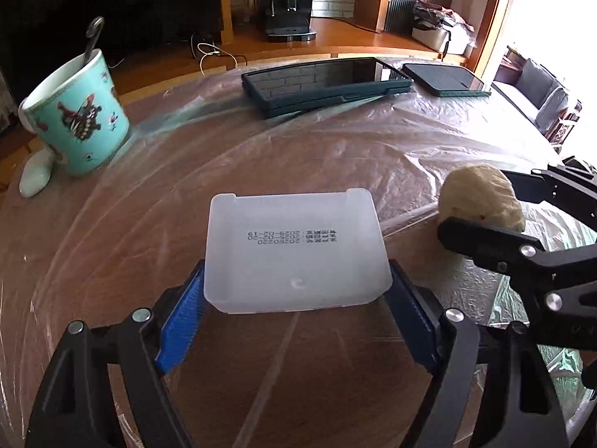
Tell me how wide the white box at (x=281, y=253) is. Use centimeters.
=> 5.3
